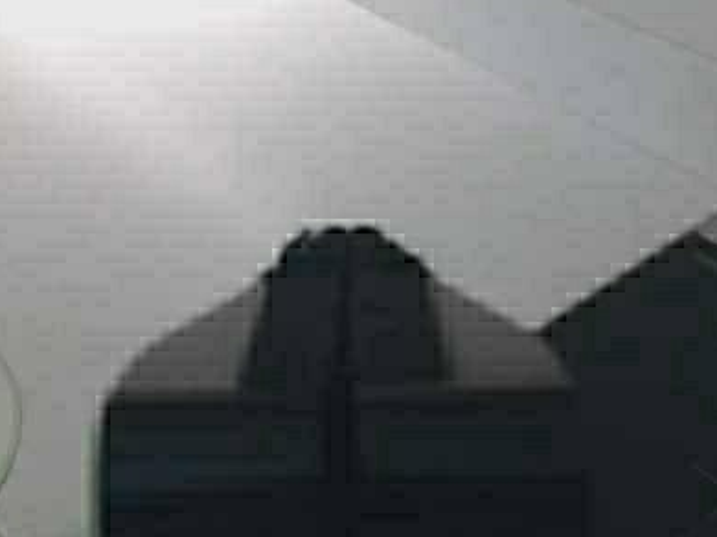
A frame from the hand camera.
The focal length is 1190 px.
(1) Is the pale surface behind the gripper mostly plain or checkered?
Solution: Plain
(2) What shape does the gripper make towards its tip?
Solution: Tapered, with a blunt tip
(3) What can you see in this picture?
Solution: A dark gripper, a pale grey surface, a dark angular object on the right and a thin curved line at the left edge.
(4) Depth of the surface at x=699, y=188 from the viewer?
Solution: About 86.1 centimeters
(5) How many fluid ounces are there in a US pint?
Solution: There are 16 US fluid ounces in a US pint.
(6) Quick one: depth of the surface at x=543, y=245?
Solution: About 81.4 centimeters
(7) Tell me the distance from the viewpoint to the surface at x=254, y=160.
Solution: About 90.7 centimeters
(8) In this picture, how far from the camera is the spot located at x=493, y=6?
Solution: About 96.3 centimeters
